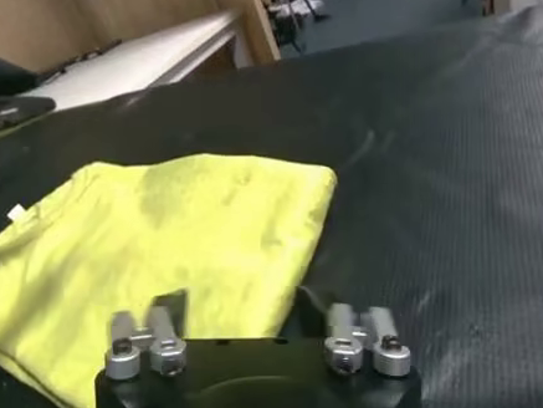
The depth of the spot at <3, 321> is 258 millimeters.
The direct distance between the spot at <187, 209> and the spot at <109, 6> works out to 1587 millimeters.
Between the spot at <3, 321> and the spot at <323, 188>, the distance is 237 millimeters.
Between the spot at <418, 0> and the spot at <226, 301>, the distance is 3673 millimeters.
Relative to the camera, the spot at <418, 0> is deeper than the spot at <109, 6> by 1771 millimeters.
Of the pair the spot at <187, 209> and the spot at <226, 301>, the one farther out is the spot at <187, 209>.
